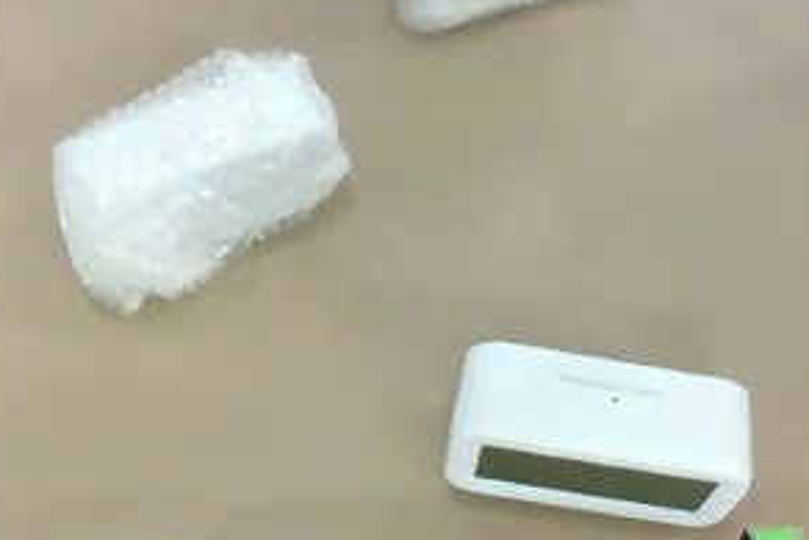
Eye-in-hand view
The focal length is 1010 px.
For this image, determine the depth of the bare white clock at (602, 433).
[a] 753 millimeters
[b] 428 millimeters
b
